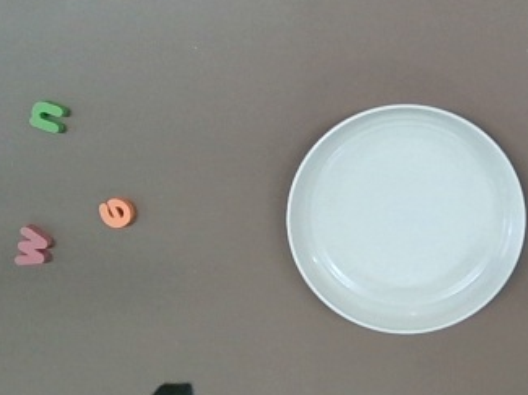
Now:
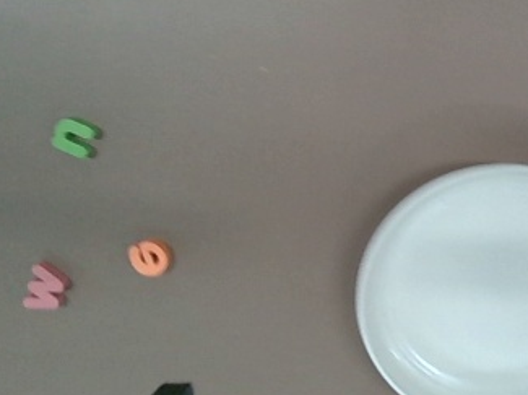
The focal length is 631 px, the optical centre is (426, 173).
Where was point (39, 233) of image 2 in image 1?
[24, 200]
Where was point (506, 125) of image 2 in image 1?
[396, 76]
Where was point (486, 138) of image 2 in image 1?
[381, 88]
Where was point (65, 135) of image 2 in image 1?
[40, 115]
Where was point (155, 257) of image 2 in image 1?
[121, 211]
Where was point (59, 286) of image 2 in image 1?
[44, 244]
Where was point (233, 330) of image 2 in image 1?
[191, 270]
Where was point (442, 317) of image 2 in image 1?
[363, 243]
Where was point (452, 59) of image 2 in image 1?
[346, 26]
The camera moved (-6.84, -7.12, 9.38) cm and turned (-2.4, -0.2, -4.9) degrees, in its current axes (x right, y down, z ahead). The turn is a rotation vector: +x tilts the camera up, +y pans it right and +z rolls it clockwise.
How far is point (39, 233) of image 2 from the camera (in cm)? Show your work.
Same point in image 1: (24, 200)
Lens distortion: small
With the camera's turn undone = (24, 200) rotated by (2.4, 0.2, 4.9) degrees = (27, 139)
Disparity in y = 139 − 233 = -94 px
Pixels from centre = 139 − 173 = -34 px
Depth = (focal length × move down − pixels from centre × move ahead) / disparity = (631 × (-7.12) − (-34) × 9.38) / (-94) = (-4492.72 − (-318.92)) / (-94) = -4173.8 / (-94) = 44.4 cm
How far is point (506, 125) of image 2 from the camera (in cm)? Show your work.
Same point in image 1: (396, 76)
Lens distortion: small
With the camera's turn undone = (396, 76) rotated by (2.4, 0.2, 4.9) degrees = (408, 47)
Disparity in x = 408 − 506 = -98 px
Pixels from centre = 408 − 426 = -18 px
Depth = (focal length × move right − pixels from centre × move ahead) / disparity = (631 × (-6.84) − (-18) × 9.38) / (-98) = (-4316.04 − (-168.84)) / (-98) = -4147.2 / (-98) = 42.3 cm
